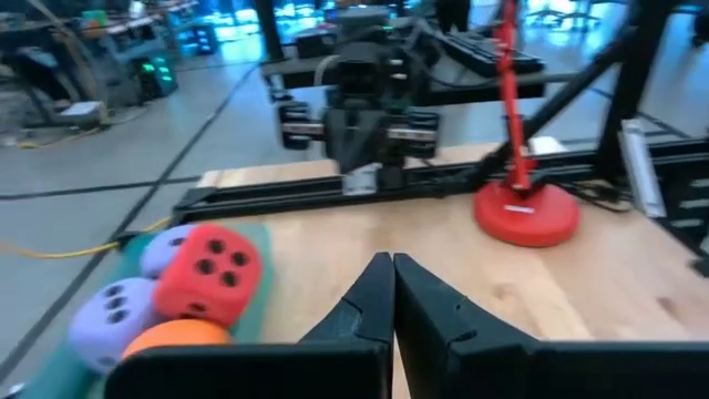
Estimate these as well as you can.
the red die range from camera (millimeters) = 328
the red die - width (millimeters) = 79
